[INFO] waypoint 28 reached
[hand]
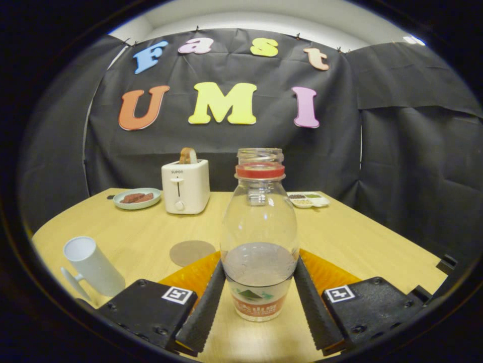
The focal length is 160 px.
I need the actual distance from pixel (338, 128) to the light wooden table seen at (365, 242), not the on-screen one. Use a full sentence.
The actual distance between pixel (338, 128) and the light wooden table seen at (365, 242) is close to 82.6 cm.
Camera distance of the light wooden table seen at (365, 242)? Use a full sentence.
The z-distance from the camera to the light wooden table seen at (365, 242) is 28.3 cm.
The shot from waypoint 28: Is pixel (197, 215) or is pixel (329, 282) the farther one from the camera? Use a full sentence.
Between pixel (197, 215) and pixel (329, 282), the greater distance from the camera belongs to pixel (197, 215).
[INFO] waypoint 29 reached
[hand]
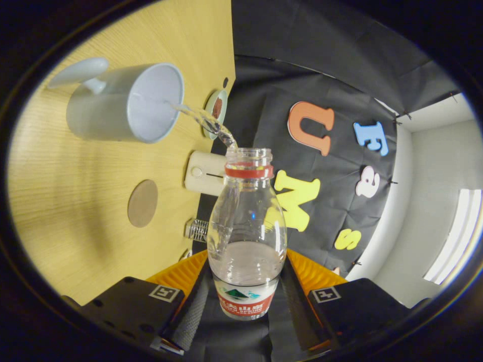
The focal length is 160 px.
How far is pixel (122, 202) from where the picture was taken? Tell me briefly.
Pixel (122, 202) appears at a camera distance of 21.2 cm.
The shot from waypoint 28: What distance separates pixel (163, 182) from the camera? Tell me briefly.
The range from the camera to pixel (163, 182) is 43.9 cm.
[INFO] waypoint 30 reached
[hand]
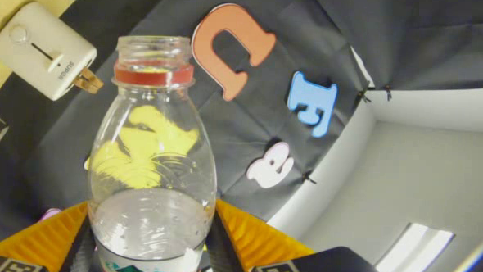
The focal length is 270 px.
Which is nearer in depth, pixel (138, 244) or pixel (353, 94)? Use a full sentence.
Comparing pixel (138, 244) and pixel (353, 94), the smaller distance from the camera belongs to pixel (138, 244).
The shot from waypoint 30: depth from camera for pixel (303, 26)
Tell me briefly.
Pixel (303, 26) sits 106.0 cm from the camera.
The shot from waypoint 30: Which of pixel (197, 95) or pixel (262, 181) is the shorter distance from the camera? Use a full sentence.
Of pixel (197, 95) and pixel (262, 181), the one in front from the camera's view is pixel (197, 95).
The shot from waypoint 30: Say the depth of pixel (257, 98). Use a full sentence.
Seen from the camera, pixel (257, 98) lies at a depth of 106.6 cm.
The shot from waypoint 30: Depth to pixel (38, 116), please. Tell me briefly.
Pixel (38, 116) has a depth from the camera of 60.7 cm.
